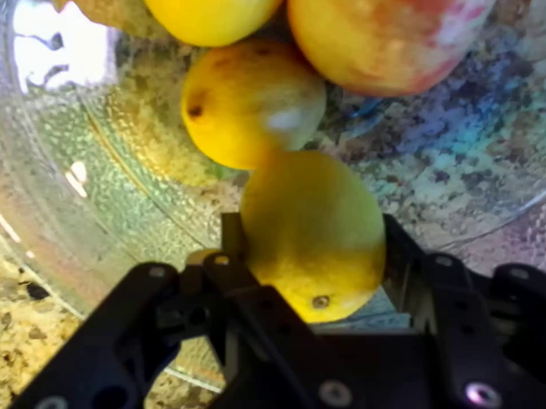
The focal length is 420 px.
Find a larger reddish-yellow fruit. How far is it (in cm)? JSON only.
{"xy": [384, 39], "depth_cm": 13.6}
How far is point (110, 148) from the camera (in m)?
0.231
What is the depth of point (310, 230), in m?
0.139
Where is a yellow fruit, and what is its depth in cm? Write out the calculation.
Position in the image: (240, 113)
Edge pixels: (229, 46), (274, 148)
Span in the image = √((274 - 229)² + (148 - 46)²) = 111 px
Physical span ≈ 4.5 cm
Depth = focal length × physical span / span in the image = 420 × 4.5 / 111 = 17.0 cm
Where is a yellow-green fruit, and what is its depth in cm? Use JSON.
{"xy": [321, 284], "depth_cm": 13.8}
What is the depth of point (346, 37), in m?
0.142
